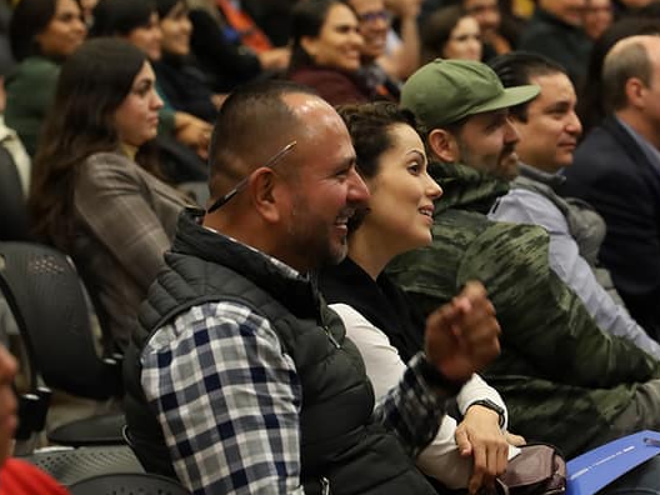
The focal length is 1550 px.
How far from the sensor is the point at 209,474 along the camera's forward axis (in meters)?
2.03

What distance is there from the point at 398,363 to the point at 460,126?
919 millimetres

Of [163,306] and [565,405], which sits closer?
[163,306]

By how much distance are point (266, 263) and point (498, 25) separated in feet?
17.3

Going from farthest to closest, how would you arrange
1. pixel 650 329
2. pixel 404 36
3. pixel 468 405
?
pixel 404 36 > pixel 650 329 > pixel 468 405

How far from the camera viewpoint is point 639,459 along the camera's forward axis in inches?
101

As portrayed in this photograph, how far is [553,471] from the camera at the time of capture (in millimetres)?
2507

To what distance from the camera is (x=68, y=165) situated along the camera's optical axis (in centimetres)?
373

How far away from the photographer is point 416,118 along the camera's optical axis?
332 cm

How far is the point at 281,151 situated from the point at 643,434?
849mm

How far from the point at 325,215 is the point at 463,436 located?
1.46ft

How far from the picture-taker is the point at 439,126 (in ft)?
11.0

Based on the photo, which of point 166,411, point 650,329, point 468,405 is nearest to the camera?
point 166,411

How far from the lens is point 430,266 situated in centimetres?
292

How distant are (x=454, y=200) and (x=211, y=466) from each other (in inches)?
47.1

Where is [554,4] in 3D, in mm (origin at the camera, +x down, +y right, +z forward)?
(-1185, 1092, 7473)

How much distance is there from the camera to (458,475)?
2.51 m

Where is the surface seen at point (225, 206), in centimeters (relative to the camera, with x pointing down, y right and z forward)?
(-6, -16, 234)

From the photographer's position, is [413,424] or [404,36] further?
[404,36]

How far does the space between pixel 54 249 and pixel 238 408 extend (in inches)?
63.2

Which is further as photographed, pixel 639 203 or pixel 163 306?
pixel 639 203

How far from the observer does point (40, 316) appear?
11.0 ft

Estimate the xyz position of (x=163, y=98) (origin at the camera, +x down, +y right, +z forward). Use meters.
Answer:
(-0.56, -0.62, 5.80)
